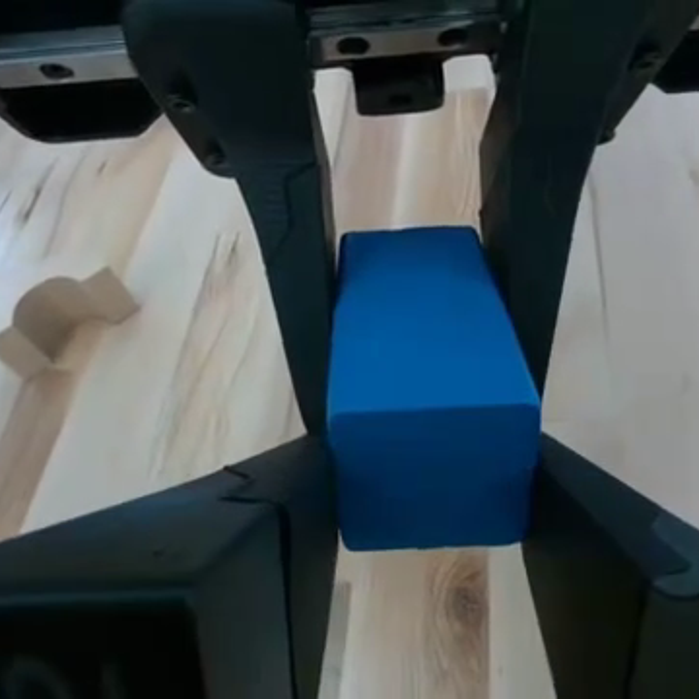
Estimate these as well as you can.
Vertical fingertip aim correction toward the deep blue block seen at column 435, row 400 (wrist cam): up
